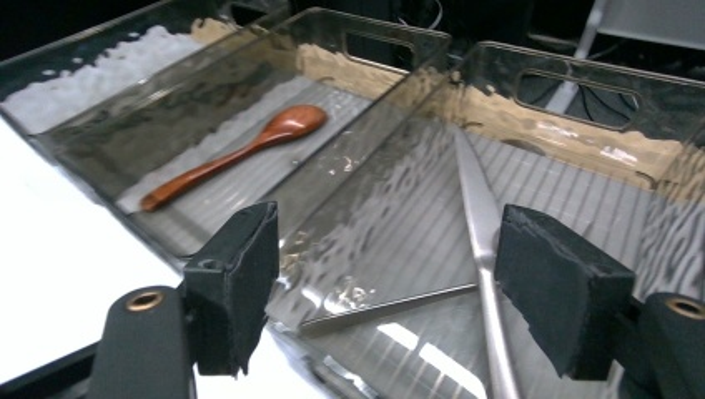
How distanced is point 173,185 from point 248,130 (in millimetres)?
93

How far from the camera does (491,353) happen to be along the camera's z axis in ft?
0.63

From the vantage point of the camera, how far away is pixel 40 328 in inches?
9.15

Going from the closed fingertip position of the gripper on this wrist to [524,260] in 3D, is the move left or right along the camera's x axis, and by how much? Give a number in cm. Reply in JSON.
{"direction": "right", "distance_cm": 3.3}

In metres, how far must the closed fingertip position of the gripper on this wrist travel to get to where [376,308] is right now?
0.12

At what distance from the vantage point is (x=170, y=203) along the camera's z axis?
0.29 metres

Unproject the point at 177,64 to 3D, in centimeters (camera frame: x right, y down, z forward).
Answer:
(-14.6, -11.3, 30.0)

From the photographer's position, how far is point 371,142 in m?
0.25

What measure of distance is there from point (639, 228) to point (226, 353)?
0.891 feet

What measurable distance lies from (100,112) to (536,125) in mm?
338

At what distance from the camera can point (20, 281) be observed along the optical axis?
25.9cm

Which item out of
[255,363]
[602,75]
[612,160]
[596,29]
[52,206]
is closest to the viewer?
[255,363]

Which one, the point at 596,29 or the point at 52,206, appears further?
the point at 596,29

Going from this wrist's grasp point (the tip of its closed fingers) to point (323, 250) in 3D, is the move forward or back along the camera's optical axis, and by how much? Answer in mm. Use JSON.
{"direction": "forward", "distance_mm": 92}

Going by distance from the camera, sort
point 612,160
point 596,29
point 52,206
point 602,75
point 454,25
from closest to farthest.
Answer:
point 602,75
point 612,160
point 52,206
point 596,29
point 454,25

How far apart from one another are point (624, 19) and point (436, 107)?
137.5cm

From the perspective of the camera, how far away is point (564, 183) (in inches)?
10.62

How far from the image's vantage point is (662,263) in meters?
0.18

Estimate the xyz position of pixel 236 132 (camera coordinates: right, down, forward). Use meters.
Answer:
(-0.110, -0.064, 0.345)

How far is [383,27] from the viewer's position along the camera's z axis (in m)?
0.32

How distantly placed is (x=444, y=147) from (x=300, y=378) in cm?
20.4

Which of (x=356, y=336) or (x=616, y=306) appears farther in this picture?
(x=356, y=336)

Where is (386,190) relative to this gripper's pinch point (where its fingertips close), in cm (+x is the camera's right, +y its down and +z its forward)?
(1.4, -1.3, 12.5)

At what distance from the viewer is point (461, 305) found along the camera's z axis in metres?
0.21

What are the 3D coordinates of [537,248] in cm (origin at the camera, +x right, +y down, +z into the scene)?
(4.2, 1.1, 8.1)

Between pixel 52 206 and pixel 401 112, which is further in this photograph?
pixel 52 206

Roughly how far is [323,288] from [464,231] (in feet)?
0.34
